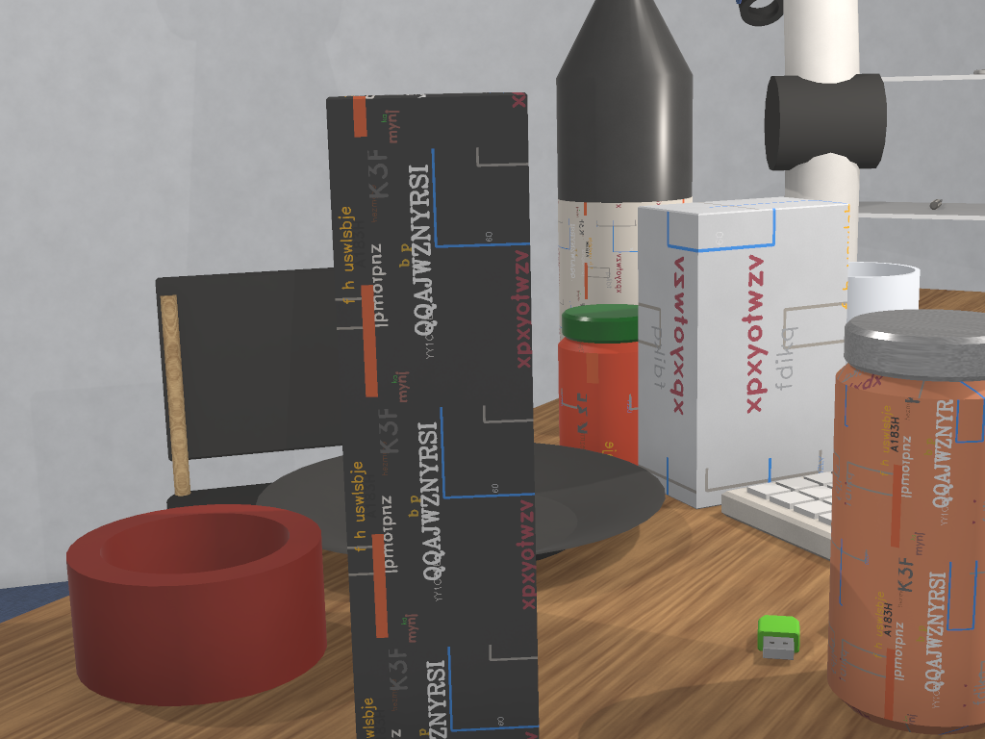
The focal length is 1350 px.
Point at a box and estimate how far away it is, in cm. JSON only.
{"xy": [437, 411], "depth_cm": 42.8}
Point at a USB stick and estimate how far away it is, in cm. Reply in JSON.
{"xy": [778, 636], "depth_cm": 54.7}
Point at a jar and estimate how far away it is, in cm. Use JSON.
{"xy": [599, 380], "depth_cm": 78.5}
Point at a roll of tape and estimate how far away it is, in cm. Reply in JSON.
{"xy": [197, 613], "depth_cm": 50.7}
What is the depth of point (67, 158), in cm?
314.6
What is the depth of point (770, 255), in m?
0.727
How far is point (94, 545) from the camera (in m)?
0.553
